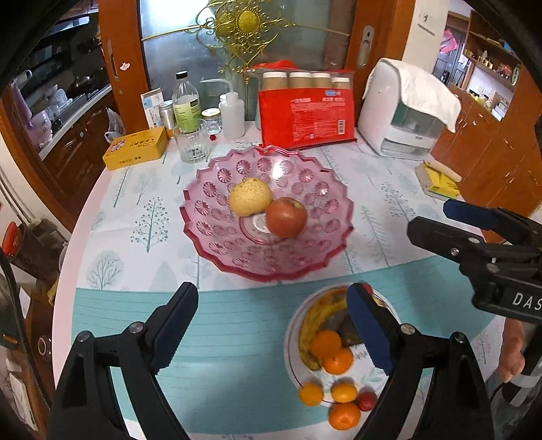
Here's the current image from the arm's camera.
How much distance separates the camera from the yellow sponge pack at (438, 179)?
43.0 centimetres.
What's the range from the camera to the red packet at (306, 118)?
44.0 centimetres.
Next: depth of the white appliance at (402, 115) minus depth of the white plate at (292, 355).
14.9 centimetres.
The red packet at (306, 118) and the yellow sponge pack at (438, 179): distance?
40.5 centimetres.
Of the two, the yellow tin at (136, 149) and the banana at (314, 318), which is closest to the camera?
The banana.
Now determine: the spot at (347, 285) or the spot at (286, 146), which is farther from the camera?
The spot at (286, 146).
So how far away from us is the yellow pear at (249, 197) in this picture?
32.8 centimetres.
